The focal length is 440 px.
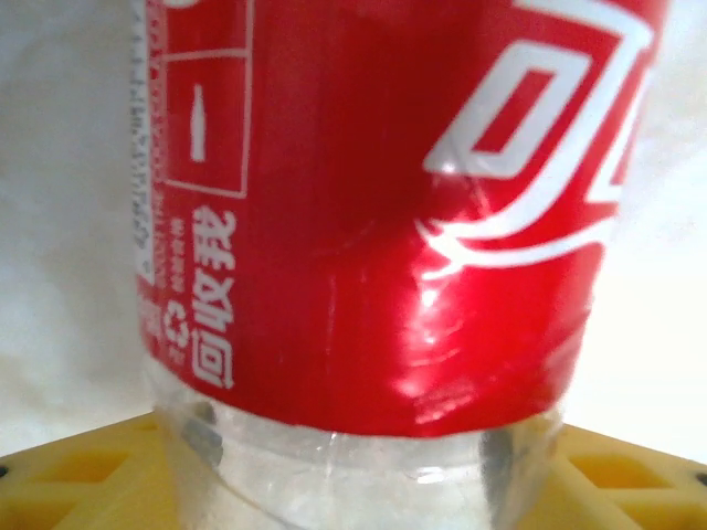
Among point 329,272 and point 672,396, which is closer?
point 329,272

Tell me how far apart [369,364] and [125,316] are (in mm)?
77

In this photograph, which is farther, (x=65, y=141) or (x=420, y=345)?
(x=65, y=141)

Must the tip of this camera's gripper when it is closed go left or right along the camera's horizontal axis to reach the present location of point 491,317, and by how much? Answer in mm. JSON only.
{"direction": "right", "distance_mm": 21}

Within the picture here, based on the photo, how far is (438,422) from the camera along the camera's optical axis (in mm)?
63

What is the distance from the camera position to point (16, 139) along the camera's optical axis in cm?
10.0

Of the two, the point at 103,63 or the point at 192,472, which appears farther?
the point at 103,63

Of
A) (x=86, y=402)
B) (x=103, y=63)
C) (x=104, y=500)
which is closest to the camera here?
(x=104, y=500)

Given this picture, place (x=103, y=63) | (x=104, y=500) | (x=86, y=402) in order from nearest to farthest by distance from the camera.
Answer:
(x=104, y=500) → (x=103, y=63) → (x=86, y=402)

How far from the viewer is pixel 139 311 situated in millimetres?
104

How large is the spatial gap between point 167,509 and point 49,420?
0.075 meters

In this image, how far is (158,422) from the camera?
8.1cm

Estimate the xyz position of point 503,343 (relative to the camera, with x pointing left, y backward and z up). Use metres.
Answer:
(-0.024, -0.066, -0.011)

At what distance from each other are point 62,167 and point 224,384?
7.4 centimetres

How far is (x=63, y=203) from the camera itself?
103 millimetres

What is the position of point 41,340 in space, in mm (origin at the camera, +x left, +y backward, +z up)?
(80, -113, -19)

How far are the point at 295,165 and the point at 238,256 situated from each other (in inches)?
0.59

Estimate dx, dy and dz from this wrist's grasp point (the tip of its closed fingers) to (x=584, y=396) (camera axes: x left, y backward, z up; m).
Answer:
(-0.056, -0.008, 0.004)

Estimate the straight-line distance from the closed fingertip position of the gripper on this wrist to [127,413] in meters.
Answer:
0.064

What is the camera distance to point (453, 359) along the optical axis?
0.063 m

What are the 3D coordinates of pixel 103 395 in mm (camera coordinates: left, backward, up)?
(65, -116, -34)

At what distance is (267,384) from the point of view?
0.200ft

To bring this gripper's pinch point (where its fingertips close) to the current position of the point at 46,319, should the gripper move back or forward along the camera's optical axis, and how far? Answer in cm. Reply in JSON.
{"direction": "forward", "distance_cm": 1.8}

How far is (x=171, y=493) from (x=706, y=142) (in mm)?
119

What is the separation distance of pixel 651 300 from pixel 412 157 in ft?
0.238

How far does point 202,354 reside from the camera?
0.065 metres

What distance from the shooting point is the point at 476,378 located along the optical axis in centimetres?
6.5
